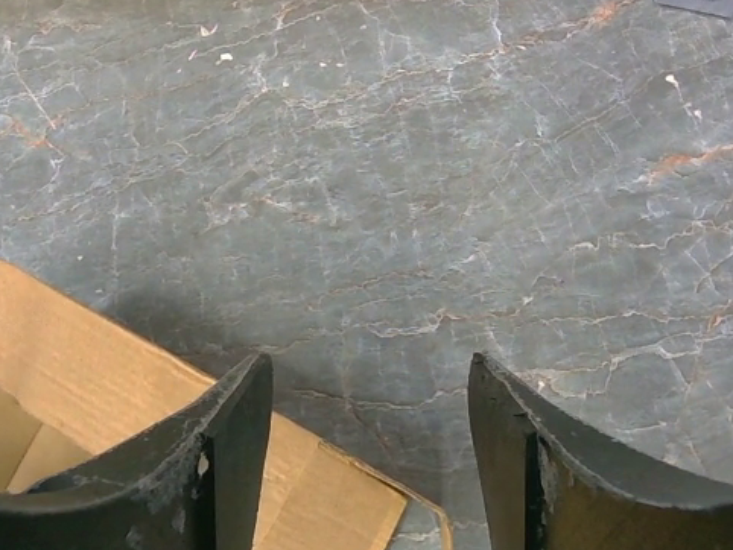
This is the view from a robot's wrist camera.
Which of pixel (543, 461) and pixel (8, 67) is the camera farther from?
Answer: pixel (8, 67)
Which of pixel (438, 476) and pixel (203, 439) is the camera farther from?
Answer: pixel (438, 476)
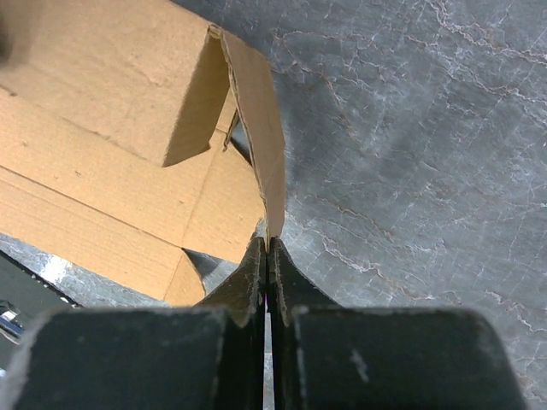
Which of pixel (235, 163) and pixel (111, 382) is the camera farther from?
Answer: pixel (235, 163)
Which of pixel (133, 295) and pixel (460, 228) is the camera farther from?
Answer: pixel (133, 295)
